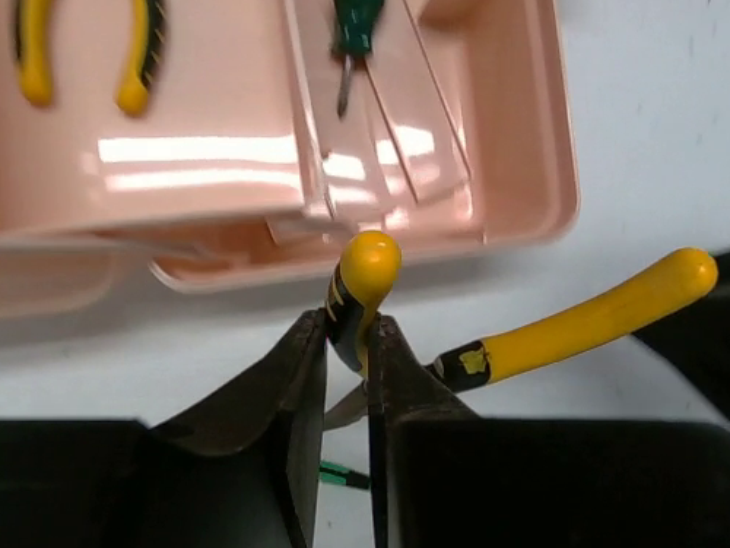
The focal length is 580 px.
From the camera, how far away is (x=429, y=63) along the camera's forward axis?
381mm

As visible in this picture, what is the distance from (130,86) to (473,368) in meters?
0.175

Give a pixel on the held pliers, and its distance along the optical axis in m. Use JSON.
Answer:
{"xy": [556, 330], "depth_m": 0.161}

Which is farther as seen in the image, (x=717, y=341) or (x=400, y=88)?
(x=400, y=88)

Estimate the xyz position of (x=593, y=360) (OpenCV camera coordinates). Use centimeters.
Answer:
(16.2, 6.1, 40.5)

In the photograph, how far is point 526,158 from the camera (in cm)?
32.5

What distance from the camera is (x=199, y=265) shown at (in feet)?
0.911

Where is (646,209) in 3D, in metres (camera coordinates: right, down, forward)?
(0.204, -0.047, 0.411)

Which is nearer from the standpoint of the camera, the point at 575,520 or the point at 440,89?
the point at 575,520

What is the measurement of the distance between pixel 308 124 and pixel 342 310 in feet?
0.405

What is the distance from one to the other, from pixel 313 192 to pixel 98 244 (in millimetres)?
87

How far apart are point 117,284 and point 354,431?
0.178 m

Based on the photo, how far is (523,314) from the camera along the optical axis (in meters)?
0.398

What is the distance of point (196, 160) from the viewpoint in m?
0.242

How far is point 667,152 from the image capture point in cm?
41.4

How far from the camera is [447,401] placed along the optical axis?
0.289ft

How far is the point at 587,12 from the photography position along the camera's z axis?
16.02 inches

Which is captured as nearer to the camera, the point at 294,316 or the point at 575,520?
the point at 575,520
